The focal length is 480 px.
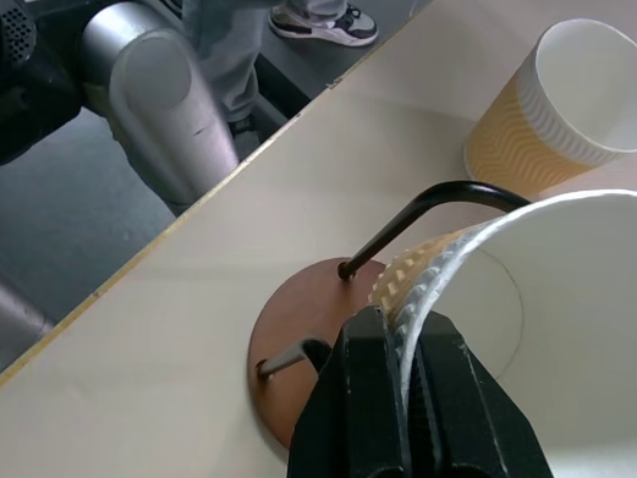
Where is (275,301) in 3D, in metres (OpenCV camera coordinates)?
(-0.021, 0.032, 0.243)

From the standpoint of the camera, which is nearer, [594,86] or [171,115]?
[594,86]

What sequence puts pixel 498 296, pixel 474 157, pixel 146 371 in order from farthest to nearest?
1. pixel 474 157
2. pixel 146 371
3. pixel 498 296

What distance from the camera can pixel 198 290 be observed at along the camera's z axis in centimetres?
24.1

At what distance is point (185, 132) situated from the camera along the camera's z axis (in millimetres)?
419

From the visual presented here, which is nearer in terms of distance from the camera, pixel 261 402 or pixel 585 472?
pixel 585 472

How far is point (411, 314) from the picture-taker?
7.6cm

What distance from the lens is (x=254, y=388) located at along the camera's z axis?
0.228 meters

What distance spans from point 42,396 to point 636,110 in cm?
31.3

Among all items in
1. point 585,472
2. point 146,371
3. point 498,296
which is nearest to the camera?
point 585,472

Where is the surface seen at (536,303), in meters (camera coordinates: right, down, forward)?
(0.064, 0.019, 0.138)

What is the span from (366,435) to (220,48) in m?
0.954

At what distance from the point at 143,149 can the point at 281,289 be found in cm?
24.5

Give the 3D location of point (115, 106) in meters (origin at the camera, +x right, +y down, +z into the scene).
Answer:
(-0.158, -0.103, 0.384)

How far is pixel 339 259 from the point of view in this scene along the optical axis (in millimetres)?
257

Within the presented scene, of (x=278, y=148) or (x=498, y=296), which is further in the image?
(x=278, y=148)

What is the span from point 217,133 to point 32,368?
0.278 m

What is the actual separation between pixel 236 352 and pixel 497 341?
0.433 feet

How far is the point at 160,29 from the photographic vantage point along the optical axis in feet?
1.235

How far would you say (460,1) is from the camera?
0.343m

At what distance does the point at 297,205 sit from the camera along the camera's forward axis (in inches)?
10.49

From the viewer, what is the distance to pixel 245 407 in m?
0.230

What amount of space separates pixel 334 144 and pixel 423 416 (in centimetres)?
23.2
